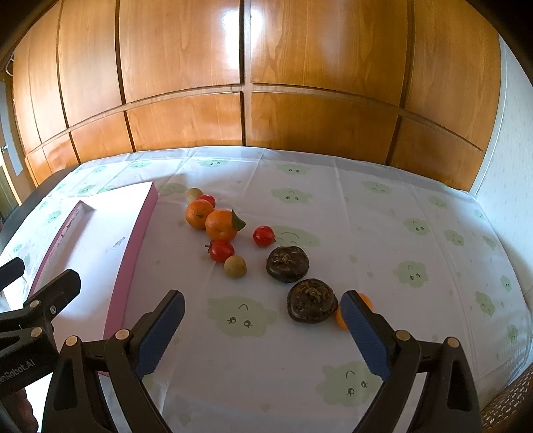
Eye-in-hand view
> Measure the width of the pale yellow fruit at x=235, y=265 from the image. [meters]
I'd put it at 0.024 m.
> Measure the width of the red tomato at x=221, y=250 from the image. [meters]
I'd put it at 0.027 m.
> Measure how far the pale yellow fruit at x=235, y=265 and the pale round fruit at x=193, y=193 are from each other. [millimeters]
It's about 151 mm.
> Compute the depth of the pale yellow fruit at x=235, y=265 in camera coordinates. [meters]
About 0.210 m.
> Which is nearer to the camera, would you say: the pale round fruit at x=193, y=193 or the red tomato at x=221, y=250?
The red tomato sits closer.
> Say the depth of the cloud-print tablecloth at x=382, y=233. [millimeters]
Roughly 277 mm.
